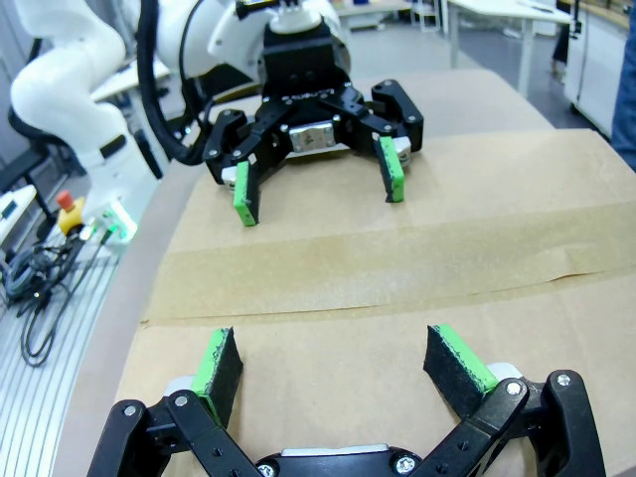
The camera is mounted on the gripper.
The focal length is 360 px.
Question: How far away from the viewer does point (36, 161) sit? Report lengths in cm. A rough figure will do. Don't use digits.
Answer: One hundred seventy centimetres.

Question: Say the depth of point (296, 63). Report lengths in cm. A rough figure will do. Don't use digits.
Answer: Twenty-three centimetres.

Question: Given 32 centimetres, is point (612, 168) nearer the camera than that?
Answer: Yes.

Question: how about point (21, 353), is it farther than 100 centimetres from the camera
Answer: No.

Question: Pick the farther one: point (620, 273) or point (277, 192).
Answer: Point (277, 192).

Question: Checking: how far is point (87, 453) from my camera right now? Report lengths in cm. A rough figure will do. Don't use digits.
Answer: Twenty-three centimetres.

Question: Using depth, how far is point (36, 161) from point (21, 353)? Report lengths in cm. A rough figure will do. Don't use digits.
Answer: One hundred eighty-four centimetres.

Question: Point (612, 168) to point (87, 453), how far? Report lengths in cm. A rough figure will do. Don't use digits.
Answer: Forty-six centimetres.

